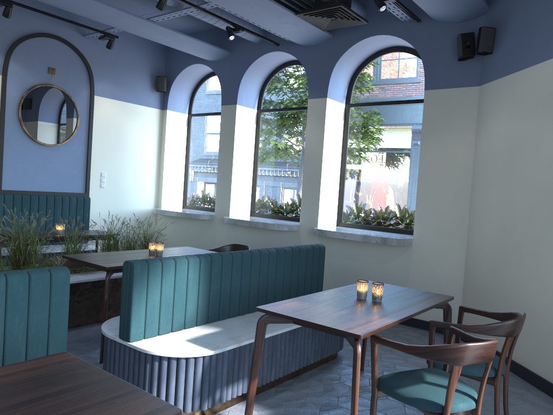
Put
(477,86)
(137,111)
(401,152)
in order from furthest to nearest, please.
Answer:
(137,111) → (401,152) → (477,86)

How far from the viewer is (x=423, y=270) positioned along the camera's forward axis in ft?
17.7

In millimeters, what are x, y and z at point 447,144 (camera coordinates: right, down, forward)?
(1875, -694, 5236)

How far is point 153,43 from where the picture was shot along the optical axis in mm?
7964

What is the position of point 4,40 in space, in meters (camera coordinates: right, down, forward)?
(-3.51, -2.15, 6.17)

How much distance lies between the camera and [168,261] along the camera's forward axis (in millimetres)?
3133

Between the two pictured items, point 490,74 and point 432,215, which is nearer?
point 490,74

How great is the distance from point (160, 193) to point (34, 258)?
12.2 ft

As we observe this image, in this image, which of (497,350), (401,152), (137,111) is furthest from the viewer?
(137,111)

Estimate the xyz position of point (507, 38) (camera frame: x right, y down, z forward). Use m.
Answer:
(2.22, -1.62, 4.59)

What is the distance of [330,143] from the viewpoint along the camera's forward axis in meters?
6.36

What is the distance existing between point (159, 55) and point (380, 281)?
17.3 feet

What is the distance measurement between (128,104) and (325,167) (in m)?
3.51

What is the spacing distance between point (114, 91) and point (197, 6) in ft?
8.59

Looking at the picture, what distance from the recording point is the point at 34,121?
21.4ft

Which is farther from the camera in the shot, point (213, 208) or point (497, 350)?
point (213, 208)

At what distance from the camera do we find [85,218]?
23.5 feet

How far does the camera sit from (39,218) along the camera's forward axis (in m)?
6.62

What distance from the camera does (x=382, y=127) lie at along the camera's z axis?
20.5 ft

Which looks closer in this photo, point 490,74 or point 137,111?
point 490,74

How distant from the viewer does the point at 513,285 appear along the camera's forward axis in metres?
4.26

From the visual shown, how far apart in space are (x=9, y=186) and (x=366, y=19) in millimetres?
5015

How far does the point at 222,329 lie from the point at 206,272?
1.36 ft
